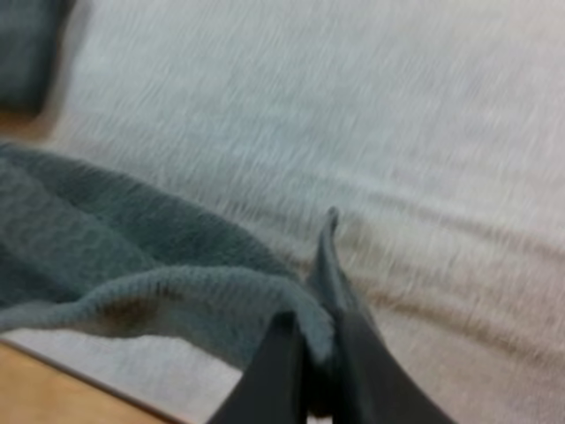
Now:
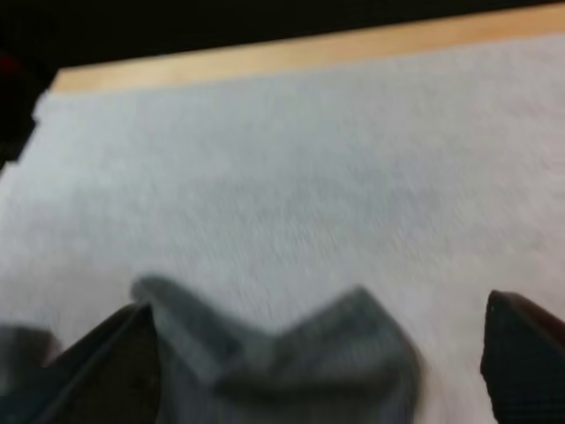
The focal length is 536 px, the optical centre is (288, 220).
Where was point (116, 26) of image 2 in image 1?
out of view
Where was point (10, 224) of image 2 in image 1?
out of view
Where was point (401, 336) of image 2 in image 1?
out of view
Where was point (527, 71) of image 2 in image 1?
out of view
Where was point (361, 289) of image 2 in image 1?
out of view
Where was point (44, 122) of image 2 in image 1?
out of view
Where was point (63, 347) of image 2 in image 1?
out of view
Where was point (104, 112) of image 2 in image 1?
out of view
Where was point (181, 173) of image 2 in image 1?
out of view
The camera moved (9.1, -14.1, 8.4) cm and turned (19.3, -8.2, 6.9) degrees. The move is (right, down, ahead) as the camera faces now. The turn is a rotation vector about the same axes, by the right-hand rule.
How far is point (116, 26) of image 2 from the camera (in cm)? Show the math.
Match in image 1: out of view, so can't triangulate
Estimated depth ≈ 70.2 cm
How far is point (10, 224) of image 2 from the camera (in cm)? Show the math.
Match in image 1: out of view, so can't triangulate
Estimated depth ≈ 61.5 cm
